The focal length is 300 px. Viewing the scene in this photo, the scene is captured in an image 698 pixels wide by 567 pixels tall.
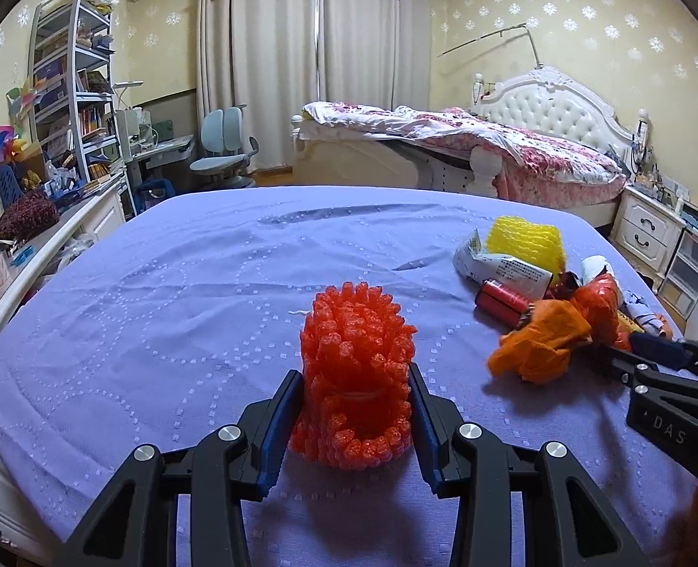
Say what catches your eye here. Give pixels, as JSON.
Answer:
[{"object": "red foam net", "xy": [355, 375]}]

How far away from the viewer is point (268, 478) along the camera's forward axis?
2.45 inches

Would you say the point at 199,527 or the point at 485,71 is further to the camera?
the point at 485,71

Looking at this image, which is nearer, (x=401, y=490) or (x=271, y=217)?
(x=401, y=490)

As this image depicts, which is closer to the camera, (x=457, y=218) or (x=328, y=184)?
(x=457, y=218)

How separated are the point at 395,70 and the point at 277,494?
3.531m

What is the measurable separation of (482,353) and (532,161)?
89.2 centimetres

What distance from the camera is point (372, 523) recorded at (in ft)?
0.307

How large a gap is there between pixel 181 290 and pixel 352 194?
0.897 feet

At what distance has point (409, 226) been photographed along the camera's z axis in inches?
12.85

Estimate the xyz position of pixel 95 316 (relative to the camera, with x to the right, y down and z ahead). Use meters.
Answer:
(-0.230, 0.025, 0.197)

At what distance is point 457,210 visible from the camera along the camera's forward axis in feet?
1.223

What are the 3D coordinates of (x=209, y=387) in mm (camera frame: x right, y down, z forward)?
(-80, 59, 150)

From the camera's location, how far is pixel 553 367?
13.2 cm

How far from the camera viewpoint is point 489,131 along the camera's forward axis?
2.113 feet

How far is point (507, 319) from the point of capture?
187 millimetres

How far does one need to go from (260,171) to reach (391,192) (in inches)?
105.33

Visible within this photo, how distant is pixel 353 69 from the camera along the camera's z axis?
2.469 m
